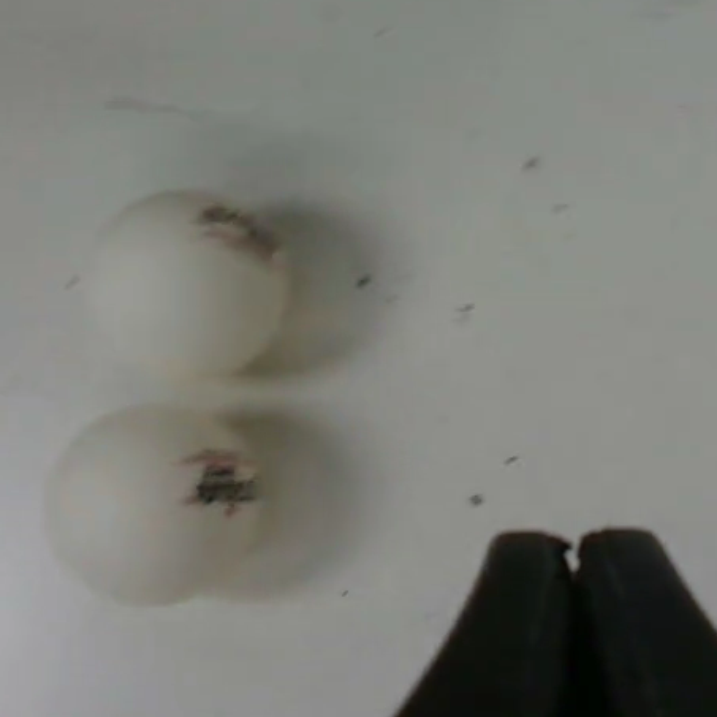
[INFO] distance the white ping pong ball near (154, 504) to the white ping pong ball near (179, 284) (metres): 0.042
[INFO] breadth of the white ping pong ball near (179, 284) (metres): 0.038
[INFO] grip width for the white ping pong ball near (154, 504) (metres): 0.040
